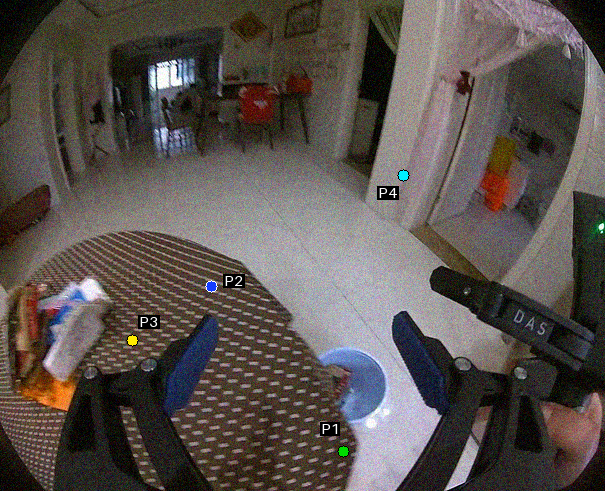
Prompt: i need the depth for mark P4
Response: The depth is 1.4 m.

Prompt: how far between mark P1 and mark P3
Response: Around 0.2 m.

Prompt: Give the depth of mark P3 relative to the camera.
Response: Depth: 0.2 m.

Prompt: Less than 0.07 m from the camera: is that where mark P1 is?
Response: No.

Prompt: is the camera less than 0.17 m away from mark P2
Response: No.

